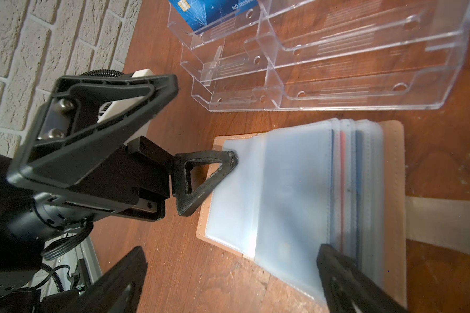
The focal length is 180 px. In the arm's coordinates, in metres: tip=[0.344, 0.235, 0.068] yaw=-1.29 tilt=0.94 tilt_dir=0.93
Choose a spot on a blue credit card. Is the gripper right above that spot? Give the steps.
Blue credit card: pixel (200, 12)
Where the gripper would land: (265, 245)
Gap right in the picture ≈ -0.039 m
Gap up in the picture ≈ 0.182 m
Picture right, in the arm's axes = (cos(yaw), sin(yaw)) = (cos(-1.29), sin(-1.29)) = (0.277, -0.961)
Picture up, in the arm's axes = (-sin(yaw), cos(yaw)) = (0.961, 0.277)
Move = gap right · picture right + gap up · picture up = -0.039 · (0.277, -0.961) + 0.182 · (0.961, 0.277) = (0.164, 0.088) m
Target = tip + move = (0.344, 0.235) + (0.164, 0.088) = (0.508, 0.323) m
Length of the move = √(0.164² + 0.088²) = 0.186 m
Lined up (within 0.02 m)? 0.186 ≥ 0.02, so no
